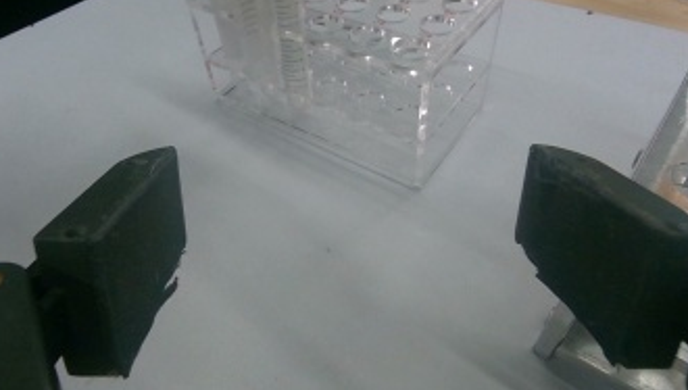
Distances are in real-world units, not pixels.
Input: Find the distance between point <588, 228> and point <142, 109>. Use a full sentence.
Output: Point <588, 228> and point <142, 109> are 11.3 inches apart.
Input: Guess how far point <588, 228> is from the lens. Use a full sentence.
Output: From where the picture was taken, point <588, 228> is about 3.3 inches away.
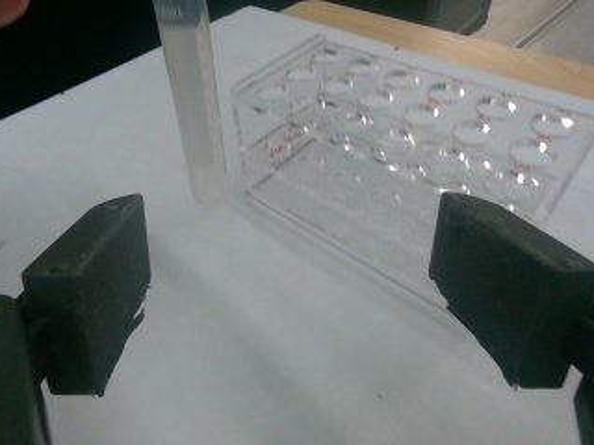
Input: Find the distance between point <134, 223> and point <336, 216>. Use a full sentence.
Output: Point <134, 223> and point <336, 216> are 5.6 inches apart.
Input: Guess how far point <336, 216> is from the lens. Use a full sentence.
Output: From where the picture was taken, point <336, 216> is about 8.7 inches away.
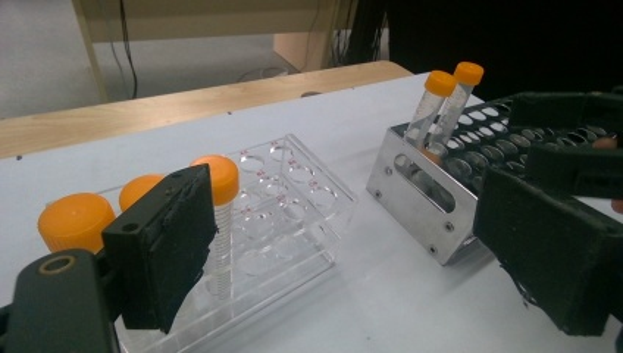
Input: Find the distance between point <578, 166> and point <268, 41>. Use a full sentence.
Output: Point <578, 166> and point <268, 41> are 100.8 inches apart.
Input: Guess how far point <222, 239> is from the lens. Use a full sentence.
Output: From where the picture was taken, point <222, 239> is about 6.0 inches away.
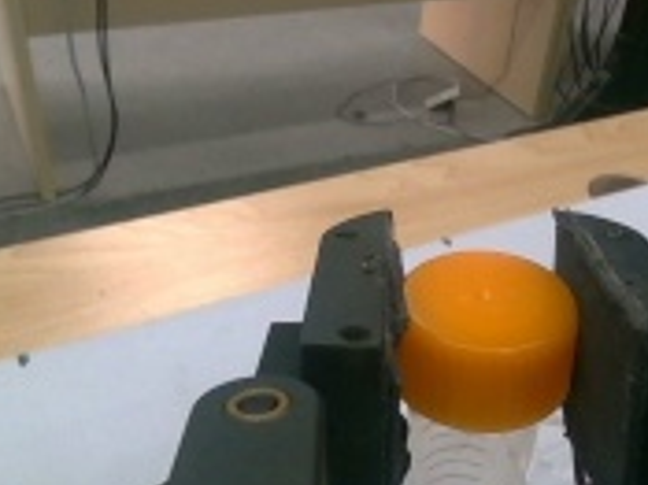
Input: Find the distance between point <457, 24> and point <31, 12>. Use a full sentence.
Output: Point <457, 24> and point <31, 12> are 47.5 inches apart.
Input: Guess how far point <31, 12> is from the lens. Use a full sentence.
Output: From where the picture was taken, point <31, 12> is about 55.1 inches away.
